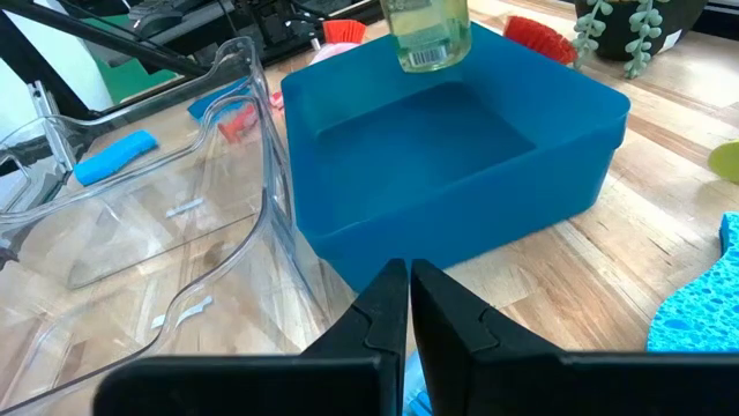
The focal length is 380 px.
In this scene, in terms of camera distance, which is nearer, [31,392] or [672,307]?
[672,307]

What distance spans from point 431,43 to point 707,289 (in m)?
0.24

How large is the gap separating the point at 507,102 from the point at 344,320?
298mm

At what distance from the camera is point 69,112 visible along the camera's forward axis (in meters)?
0.61

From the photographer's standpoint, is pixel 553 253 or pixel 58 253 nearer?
pixel 553 253

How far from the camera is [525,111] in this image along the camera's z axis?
295 millimetres

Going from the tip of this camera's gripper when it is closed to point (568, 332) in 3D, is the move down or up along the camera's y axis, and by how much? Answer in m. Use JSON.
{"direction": "down", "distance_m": 0.043}

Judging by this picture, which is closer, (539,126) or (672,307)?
(672,307)

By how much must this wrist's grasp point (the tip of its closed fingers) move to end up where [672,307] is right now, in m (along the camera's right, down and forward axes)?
(0.124, 0.027, 0.059)

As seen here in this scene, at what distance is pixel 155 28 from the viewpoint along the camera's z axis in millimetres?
870

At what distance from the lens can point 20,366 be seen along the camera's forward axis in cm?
27.3

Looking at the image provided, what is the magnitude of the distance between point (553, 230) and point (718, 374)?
0.682ft

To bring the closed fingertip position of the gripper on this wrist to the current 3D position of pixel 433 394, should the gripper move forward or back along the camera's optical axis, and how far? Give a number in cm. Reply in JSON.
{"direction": "back", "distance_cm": 2.9}

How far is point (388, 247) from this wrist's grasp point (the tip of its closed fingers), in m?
0.09

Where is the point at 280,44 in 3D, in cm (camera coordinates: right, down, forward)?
(-16.9, -28.5, 64.9)

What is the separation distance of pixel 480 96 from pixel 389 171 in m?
0.12

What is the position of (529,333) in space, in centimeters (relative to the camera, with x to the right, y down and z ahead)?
(2.6, 2.1, 6.2)

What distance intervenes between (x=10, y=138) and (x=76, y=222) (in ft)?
1.43

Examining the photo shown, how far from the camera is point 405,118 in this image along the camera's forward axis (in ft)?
1.25

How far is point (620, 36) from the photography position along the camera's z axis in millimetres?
311

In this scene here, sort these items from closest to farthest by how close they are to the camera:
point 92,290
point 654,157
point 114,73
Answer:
point 654,157
point 92,290
point 114,73

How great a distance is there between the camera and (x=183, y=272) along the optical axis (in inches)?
11.76

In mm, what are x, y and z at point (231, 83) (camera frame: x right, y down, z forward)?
(-250, -213, 639)

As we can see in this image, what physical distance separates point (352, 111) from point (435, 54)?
141mm

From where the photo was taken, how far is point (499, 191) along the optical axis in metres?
0.20

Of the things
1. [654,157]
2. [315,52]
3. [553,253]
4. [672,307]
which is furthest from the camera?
[315,52]

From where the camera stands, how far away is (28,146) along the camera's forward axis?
0.66 metres
